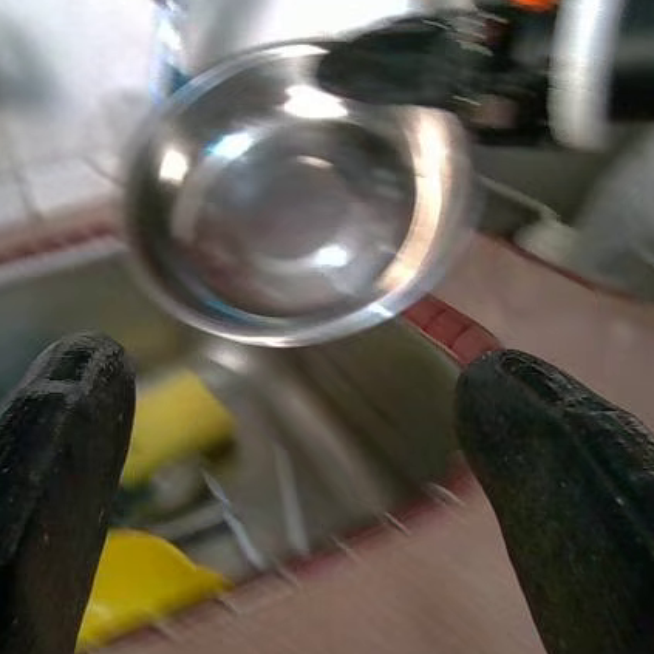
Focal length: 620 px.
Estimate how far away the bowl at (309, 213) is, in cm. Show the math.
True size ≈ 13.5 cm
Edges: (145, 126), (435, 280)
Apparent size = √((435 - 145)² + (280 - 126)²) = 328 px
Distance from the camera = focal length × true size / apparent size = 620 × 13.5 / 328 = 25.5 cm
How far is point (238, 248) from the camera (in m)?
0.270
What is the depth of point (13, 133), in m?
0.487
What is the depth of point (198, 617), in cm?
18.4
